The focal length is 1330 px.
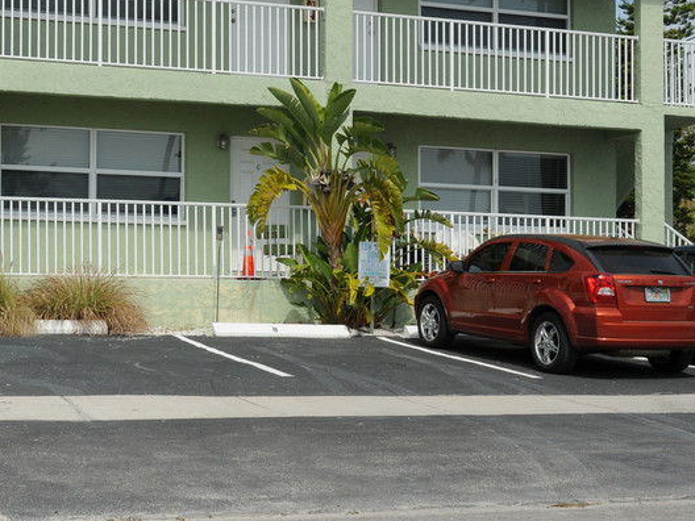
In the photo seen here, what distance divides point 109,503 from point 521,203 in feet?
51.2

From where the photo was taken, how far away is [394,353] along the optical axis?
55.0ft

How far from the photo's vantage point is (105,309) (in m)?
17.4

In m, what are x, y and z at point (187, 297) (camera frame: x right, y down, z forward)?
(-2.29, 0.54, 18.95)

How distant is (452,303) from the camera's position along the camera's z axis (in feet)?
55.9

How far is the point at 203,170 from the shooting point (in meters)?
20.7

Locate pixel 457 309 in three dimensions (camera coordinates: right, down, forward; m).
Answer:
(1.39, 0.62, 16.92)

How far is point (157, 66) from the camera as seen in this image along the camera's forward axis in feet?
62.7

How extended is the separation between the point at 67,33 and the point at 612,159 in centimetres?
992

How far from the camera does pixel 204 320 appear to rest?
19027 millimetres

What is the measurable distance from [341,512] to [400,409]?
4.20 meters

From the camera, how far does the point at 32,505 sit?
8.18 metres

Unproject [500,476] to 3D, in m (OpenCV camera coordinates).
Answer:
(1.09, 1.54, 9.61)

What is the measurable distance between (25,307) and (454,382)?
19.0 feet

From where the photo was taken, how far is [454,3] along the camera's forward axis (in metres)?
22.6

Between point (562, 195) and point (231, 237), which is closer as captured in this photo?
point (231, 237)

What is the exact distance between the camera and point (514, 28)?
71.3 feet

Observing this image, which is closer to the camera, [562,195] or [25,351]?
[25,351]

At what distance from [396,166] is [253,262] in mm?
2654

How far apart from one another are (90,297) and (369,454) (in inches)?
317

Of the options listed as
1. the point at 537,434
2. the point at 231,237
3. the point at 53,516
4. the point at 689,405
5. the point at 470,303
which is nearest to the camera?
the point at 53,516

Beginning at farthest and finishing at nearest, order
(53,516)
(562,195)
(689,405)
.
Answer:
(562,195)
(689,405)
(53,516)

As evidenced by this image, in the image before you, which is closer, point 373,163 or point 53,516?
point 53,516
